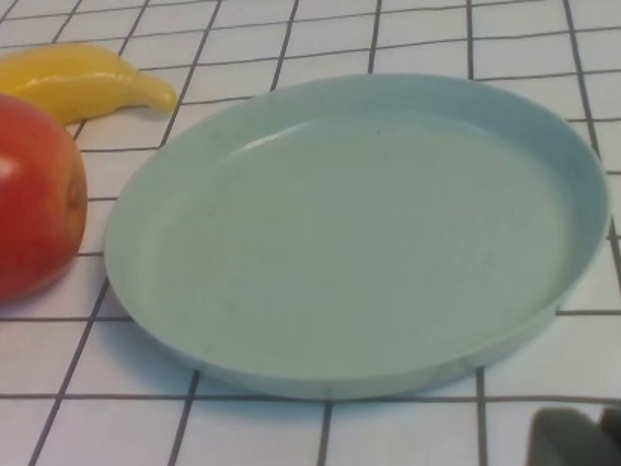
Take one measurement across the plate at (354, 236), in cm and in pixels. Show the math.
Physical size ≈ 18.8 cm
Opposite edges: (107, 273), (608, 201)
Size in pixels = √((608 - 107)² + (273 - 201)²) = 506 px
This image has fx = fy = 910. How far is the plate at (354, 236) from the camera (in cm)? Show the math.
Depth = focal length · physical size / size in pixels = 910 · 18.8 / 506 = 33.8 cm
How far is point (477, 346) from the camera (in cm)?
28.6
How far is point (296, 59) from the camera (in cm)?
49.9
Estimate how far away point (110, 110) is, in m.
0.48
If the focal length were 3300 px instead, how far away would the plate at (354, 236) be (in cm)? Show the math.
Depth = focal length · physical size / size in pixels = 3300 · 18.8 / 506 = 122.6 cm
